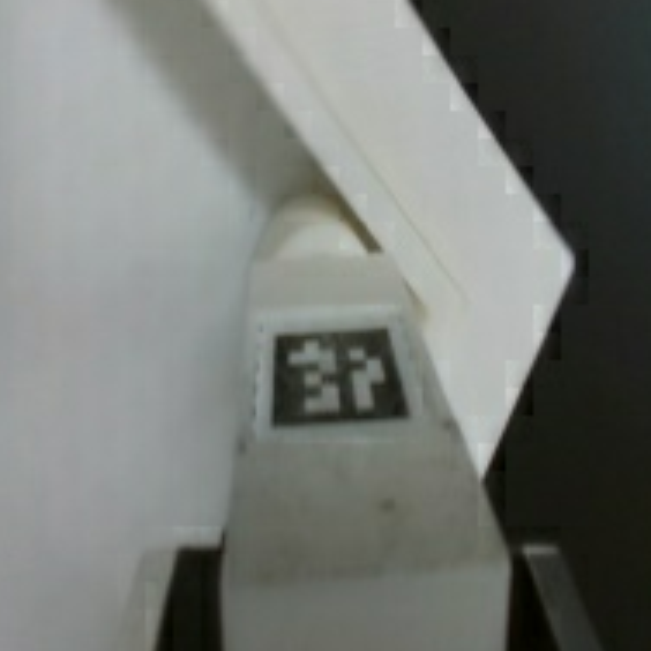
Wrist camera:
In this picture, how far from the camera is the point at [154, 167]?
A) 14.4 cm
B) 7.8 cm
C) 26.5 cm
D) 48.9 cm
A) 14.4 cm

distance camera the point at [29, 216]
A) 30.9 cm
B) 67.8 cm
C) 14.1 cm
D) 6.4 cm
C) 14.1 cm

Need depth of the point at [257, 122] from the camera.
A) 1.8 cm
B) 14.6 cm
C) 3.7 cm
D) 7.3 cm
B) 14.6 cm

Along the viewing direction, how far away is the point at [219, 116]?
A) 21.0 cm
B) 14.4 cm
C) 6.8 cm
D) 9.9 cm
B) 14.4 cm

